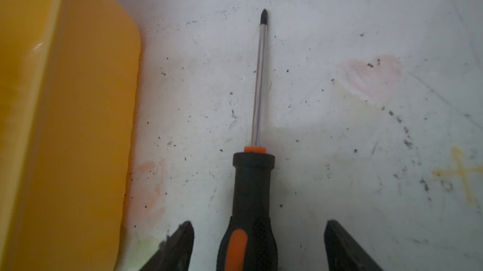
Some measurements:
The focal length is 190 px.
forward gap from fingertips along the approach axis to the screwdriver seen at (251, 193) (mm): 9
